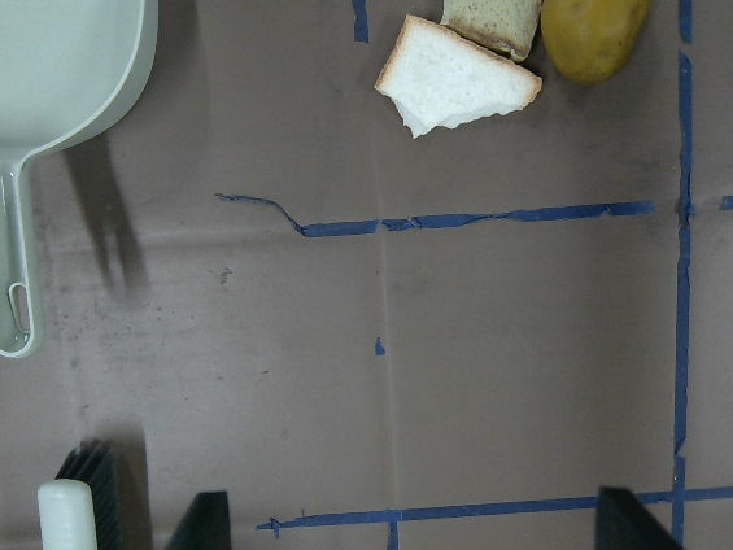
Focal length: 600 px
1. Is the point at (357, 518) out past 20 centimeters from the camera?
Yes.
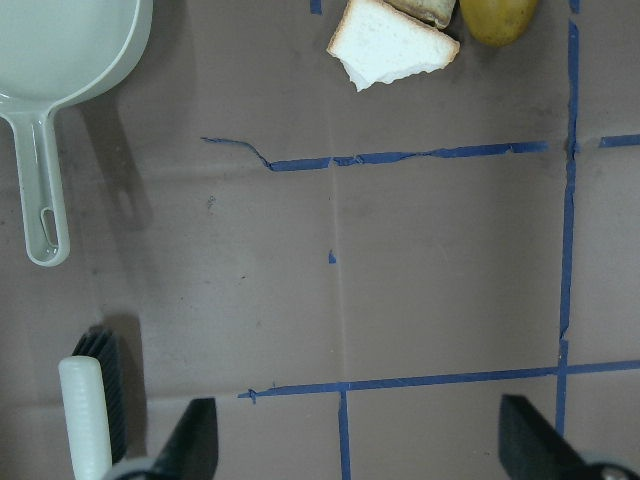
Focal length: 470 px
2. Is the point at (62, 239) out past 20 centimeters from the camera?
Yes.
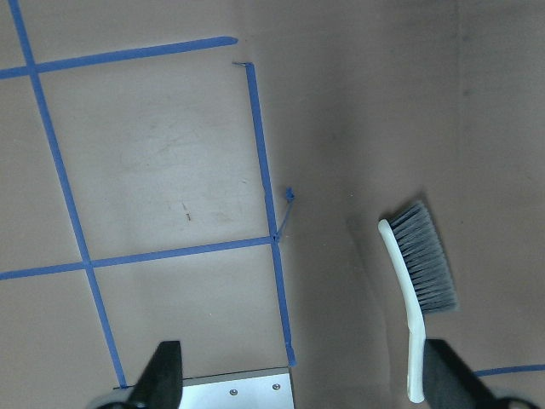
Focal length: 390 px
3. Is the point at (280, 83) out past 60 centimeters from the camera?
No.
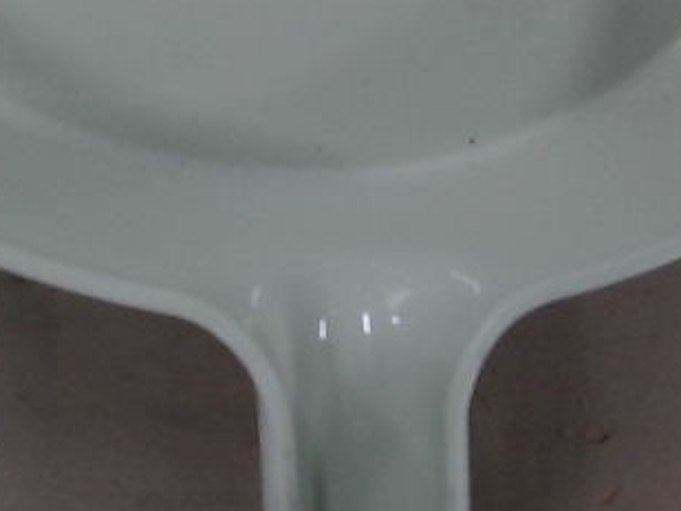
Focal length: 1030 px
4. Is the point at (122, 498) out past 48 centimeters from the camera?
No.
